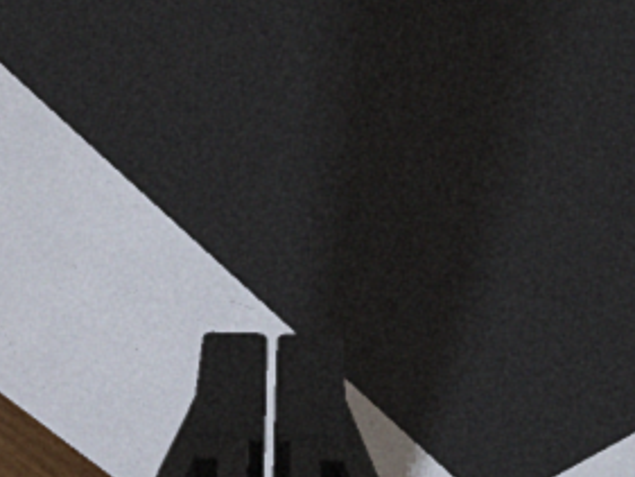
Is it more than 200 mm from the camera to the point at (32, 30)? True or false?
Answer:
True.
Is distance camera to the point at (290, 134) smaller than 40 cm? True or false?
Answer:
False.
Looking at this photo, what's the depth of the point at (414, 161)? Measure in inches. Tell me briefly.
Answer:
From the viewpoint of this photo, the point at (414, 161) is 18.9 in away.
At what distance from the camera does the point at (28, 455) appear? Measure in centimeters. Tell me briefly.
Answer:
The camera sees the point at (28, 455) at a depth of 74.4 cm.
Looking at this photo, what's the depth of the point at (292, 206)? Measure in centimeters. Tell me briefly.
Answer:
Measured from the camera, the point at (292, 206) is 49.4 cm away.
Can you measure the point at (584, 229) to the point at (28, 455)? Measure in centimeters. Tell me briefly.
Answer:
Between the point at (584, 229) and the point at (28, 455), the distance is 49.4 cm.
